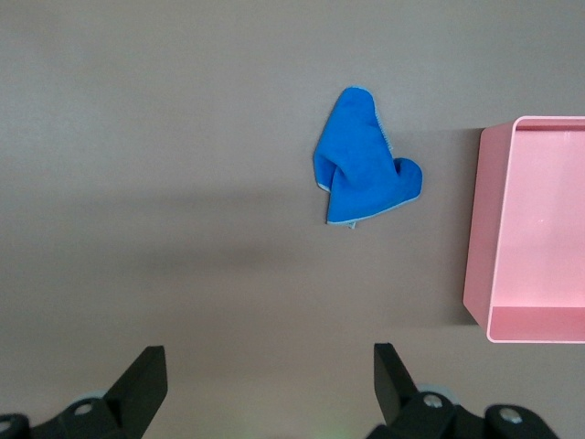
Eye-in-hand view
[request] Estimate depth: the point at (x=218, y=197). Roughly is fine.
[reply] 23 inches
[request] What distance separates the point at (x=224, y=239) from the camera? Roughly is fine.
[reply] 24 inches
[request] Next, the distance between the point at (x=164, y=291) and the point at (x=366, y=238). Roughly is fine.
[reply] 14 inches
[request] What's the depth of the point at (x=366, y=238) in this frame? Roughly is fine.
[reply] 23 inches
[request] From this vantage point, how far off is the point at (x=223, y=135)? Roughly is fine.
[reply] 22 inches
